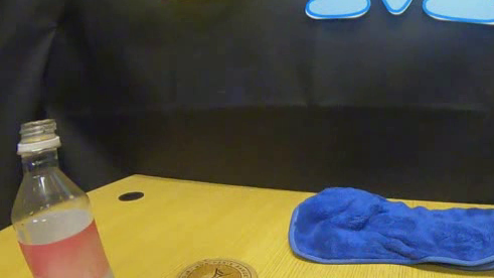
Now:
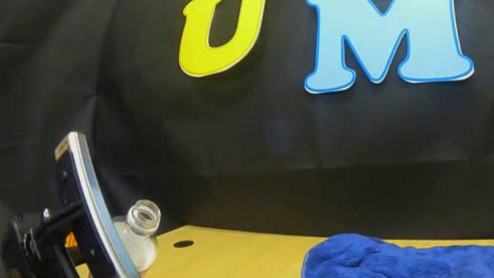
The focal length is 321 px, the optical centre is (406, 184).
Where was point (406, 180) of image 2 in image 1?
[415, 130]
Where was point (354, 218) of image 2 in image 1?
[346, 169]
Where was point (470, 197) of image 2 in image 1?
[484, 156]
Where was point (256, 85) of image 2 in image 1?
[244, 7]
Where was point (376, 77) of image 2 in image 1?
[396, 8]
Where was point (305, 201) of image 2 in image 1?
[286, 148]
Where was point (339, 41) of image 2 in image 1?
out of view
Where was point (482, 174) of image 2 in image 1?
out of view
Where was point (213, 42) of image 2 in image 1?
out of view
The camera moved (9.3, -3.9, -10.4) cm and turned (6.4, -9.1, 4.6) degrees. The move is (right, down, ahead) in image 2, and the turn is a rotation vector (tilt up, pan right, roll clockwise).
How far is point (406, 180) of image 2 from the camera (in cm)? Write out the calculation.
Same point in image 1: (415, 130)
Lens distortion: too large to triangulate
Depth by eye ≈ 64.0 cm
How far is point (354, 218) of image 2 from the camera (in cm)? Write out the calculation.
Same point in image 1: (346, 169)
Lens distortion: small
Corrected for the turn = (346, 169) rotated by (-6.4, 9.1, -4.6) degrees = (398, 208)
Disparity in x = 398 - 354 = 44 px
Pixels from centre = 398 - 406 = -8 px
Depth = (focal length · move right - pixels from centre · move ahead) / disparity = (321 · 9.3 - (-8) · (-10.4)) / 44 = (2985.3 - 83.2) / 44 = 2902.1 / 44 = 66.0 cm
